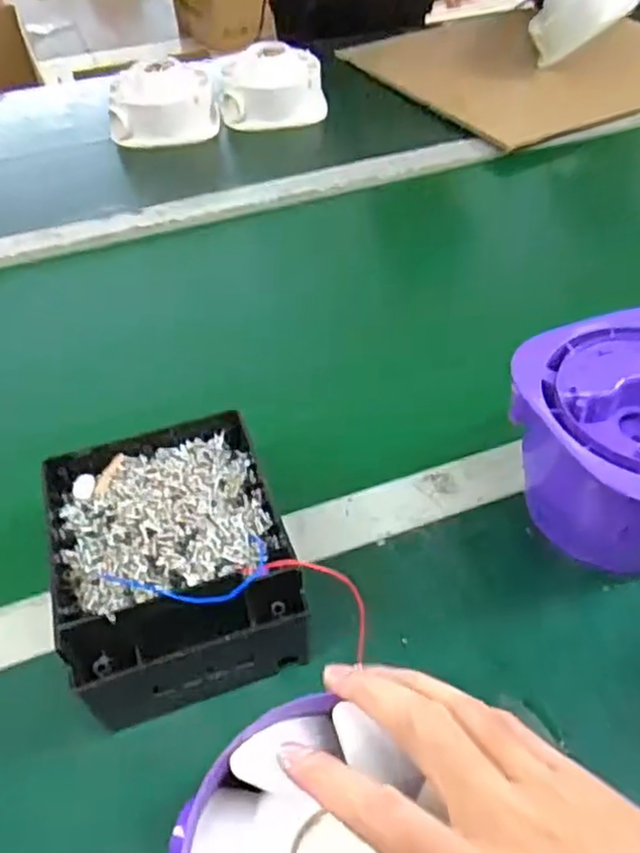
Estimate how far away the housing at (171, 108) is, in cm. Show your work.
Endpoints: (108, 103), (217, 103)
Physical size ≈ 13.5 cm
Size in the image = 217 − 108 = 109 px
Focal length ≈ 680 px
Depth = focal length × physical size ÷ size in the image = 680 × 13.5 ÷ 109 = 84.2 cm
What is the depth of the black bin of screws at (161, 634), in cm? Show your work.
Endpoints: (118, 441), (208, 699)
Physical size ≈ 15.6 cm
Size in the image = √((208 − 118)² + (699 − 441)²) = 273 px
Depth = focal length × physical size ÷ size in the image = 680 × 15.6 ÷ 273 = 38.9 cm
